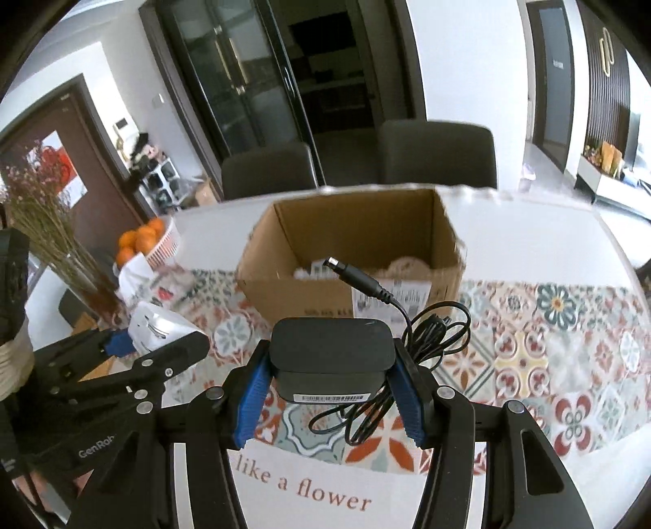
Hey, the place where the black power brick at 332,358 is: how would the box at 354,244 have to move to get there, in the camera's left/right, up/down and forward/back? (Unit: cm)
left by 3.8; down by 8.7; back by 28.9
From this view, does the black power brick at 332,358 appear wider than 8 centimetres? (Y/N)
N
